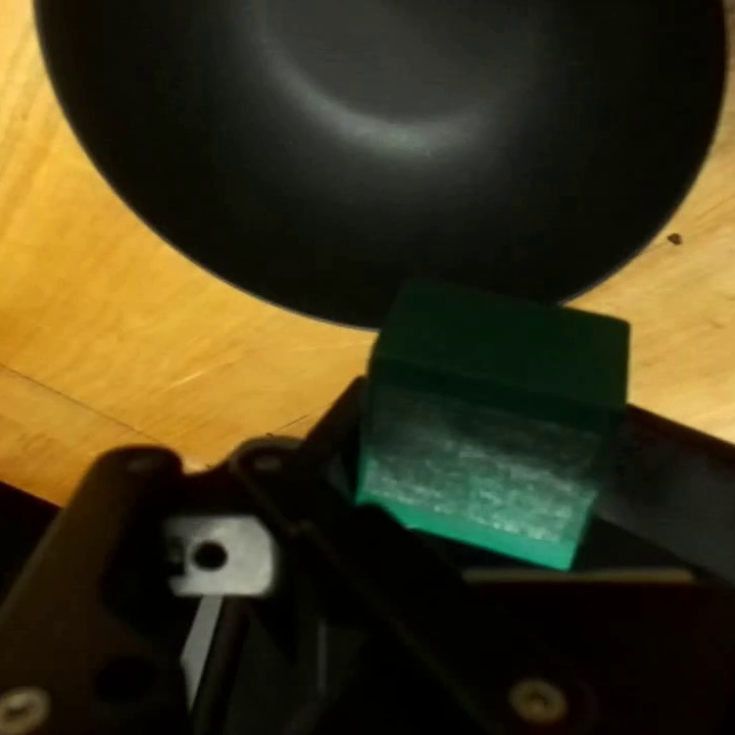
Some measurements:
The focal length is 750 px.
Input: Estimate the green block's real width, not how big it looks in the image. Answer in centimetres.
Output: about 4.1 cm
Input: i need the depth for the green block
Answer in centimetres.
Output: about 12.2 cm
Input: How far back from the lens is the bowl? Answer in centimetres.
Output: about 28.4 cm
